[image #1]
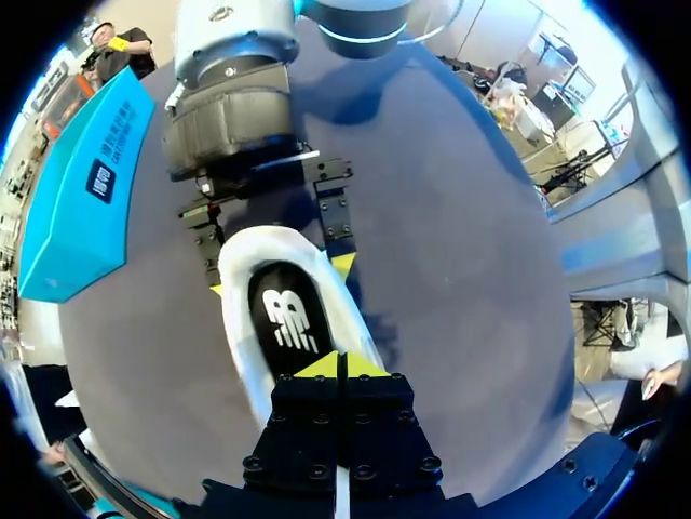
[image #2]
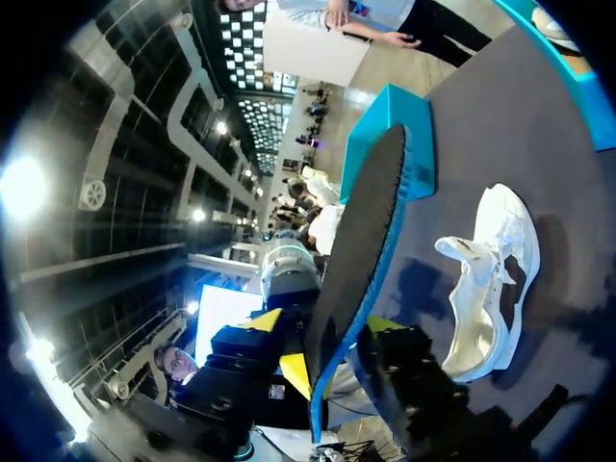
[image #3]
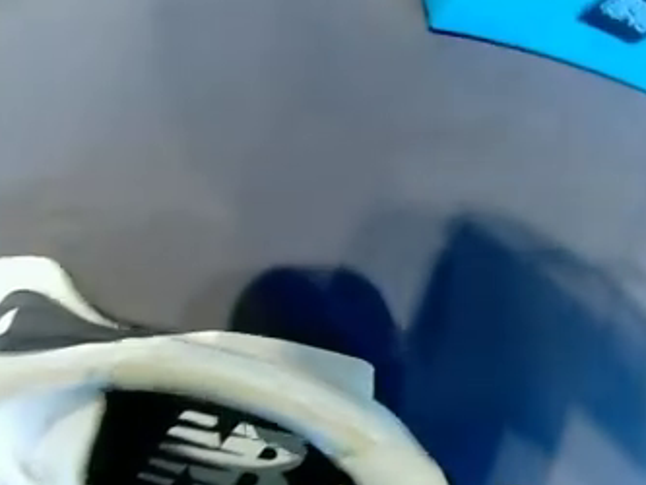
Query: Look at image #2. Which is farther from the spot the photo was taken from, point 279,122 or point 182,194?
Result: Point 279,122, it's more distant.
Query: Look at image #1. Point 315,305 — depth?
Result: It's 18.1 centimetres away.
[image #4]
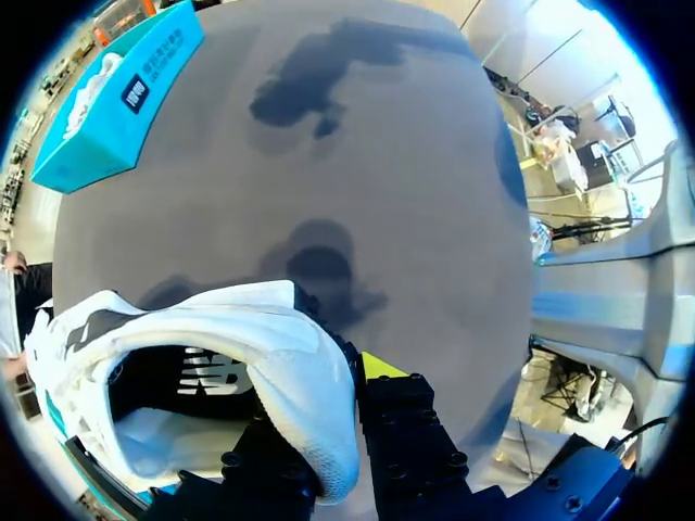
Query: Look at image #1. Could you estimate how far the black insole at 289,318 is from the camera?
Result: It's roughly 17.5 centimetres from the lens.
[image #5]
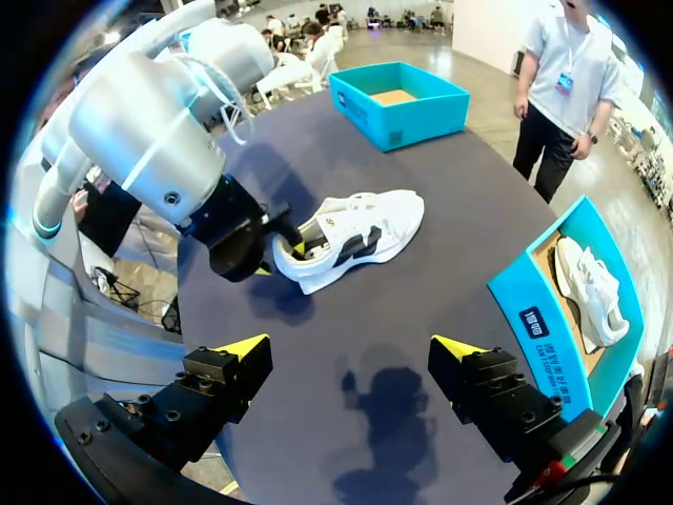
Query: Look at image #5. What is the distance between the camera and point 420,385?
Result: Approximately 30.8 centimetres.
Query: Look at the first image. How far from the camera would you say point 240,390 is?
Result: Point 240,390 sits about 19.4 centimetres away.
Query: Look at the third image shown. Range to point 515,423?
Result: 17.2 centimetres.
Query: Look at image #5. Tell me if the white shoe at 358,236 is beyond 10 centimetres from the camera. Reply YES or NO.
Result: YES
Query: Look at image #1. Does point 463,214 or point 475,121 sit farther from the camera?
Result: I'd go with point 475,121.
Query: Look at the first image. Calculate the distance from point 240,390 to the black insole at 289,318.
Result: Around 11.1 centimetres, point to point.
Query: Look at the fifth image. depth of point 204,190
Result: Point 204,190 sits about 16.3 centimetres away.
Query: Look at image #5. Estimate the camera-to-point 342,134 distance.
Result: It's 59.4 centimetres away.
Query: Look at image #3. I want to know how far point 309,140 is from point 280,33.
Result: Roughly 7.3 centimetres.
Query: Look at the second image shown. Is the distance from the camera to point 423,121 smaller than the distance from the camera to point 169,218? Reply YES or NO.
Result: YES
